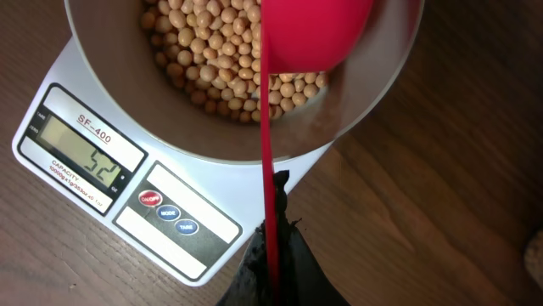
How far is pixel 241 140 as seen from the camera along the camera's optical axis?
11.8 centimetres

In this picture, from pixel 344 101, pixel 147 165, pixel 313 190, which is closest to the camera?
pixel 344 101

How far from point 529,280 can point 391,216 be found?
114 mm

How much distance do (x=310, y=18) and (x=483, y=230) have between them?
20.8 cm

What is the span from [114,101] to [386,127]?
15.6cm

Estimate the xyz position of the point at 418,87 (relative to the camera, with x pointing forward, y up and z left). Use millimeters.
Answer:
(177, 42, -97)

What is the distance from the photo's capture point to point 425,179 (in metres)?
0.19

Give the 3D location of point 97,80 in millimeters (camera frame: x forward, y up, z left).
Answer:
(94, 25, 59)

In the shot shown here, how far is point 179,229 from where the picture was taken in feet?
0.57

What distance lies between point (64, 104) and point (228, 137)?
4.44 inches

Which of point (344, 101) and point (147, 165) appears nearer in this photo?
point (344, 101)

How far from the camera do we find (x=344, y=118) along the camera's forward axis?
0.338ft

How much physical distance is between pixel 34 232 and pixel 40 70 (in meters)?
0.11

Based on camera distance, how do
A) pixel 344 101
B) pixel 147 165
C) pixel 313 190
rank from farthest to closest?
1. pixel 313 190
2. pixel 147 165
3. pixel 344 101

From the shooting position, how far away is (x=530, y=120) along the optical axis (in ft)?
0.59

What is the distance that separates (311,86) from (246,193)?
0.241 ft

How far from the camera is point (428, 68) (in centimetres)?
17.5

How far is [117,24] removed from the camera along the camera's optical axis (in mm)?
109

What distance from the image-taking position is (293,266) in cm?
6.5

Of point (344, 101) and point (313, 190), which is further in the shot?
point (313, 190)

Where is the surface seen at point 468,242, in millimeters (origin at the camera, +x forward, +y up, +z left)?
(194, -65, -142)

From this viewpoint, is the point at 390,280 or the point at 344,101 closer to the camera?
the point at 344,101

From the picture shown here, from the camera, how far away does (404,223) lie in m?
0.19
